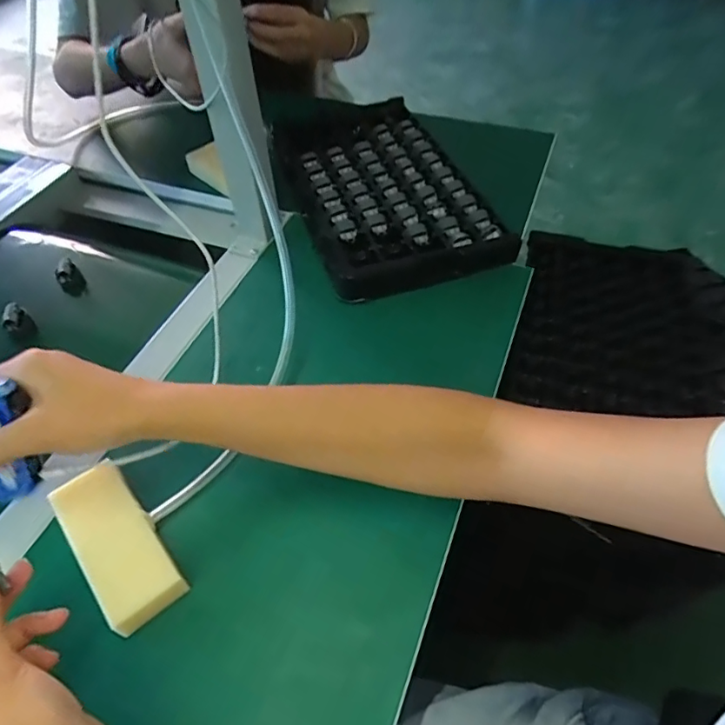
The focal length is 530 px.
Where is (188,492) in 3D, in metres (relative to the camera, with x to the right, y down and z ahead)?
(-0.138, 0.103, 0.421)

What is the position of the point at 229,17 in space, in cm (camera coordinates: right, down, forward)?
(-11.2, -29.2, 45.1)

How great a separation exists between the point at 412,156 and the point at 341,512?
481 millimetres

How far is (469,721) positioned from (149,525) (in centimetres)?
29.0

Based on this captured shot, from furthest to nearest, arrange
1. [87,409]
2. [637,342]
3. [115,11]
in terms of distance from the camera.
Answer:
[115,11] → [637,342] → [87,409]

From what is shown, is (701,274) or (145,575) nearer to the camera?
(145,575)

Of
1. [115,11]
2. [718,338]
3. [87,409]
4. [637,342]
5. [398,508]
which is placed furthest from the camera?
[115,11]

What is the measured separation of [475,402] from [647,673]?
29.93 inches

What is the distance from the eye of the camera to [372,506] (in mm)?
410

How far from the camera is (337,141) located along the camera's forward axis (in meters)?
0.717

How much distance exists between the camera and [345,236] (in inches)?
23.49

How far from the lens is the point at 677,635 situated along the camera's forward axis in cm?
83.3

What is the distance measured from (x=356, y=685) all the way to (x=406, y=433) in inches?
6.61

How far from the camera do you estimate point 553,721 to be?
0.424 metres

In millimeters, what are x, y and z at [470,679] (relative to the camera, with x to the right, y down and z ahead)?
(184, 537, 902)

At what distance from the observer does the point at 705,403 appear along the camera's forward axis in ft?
1.805

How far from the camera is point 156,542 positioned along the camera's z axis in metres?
0.383

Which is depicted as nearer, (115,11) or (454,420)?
(454,420)

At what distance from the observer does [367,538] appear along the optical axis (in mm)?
406

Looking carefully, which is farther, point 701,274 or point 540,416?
point 701,274

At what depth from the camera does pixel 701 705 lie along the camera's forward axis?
0.440 meters

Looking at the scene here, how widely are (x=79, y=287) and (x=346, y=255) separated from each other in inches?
12.37

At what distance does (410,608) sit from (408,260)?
0.323 meters
